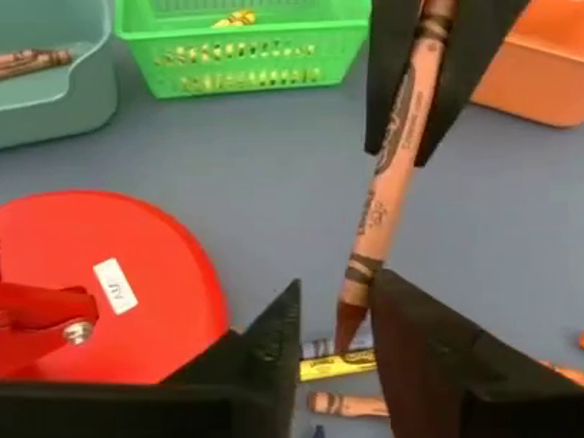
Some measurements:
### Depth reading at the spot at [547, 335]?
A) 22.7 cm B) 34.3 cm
A)

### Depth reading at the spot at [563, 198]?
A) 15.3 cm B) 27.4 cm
B)

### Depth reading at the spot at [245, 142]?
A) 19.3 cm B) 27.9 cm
B)

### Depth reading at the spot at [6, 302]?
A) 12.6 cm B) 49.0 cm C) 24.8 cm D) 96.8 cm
A)

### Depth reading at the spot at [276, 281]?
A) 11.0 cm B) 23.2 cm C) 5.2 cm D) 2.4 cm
B)

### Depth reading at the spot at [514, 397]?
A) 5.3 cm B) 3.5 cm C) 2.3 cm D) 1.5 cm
A)

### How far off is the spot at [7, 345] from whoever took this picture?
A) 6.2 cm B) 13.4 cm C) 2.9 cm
B)

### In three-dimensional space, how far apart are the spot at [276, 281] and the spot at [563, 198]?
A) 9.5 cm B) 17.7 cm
B)

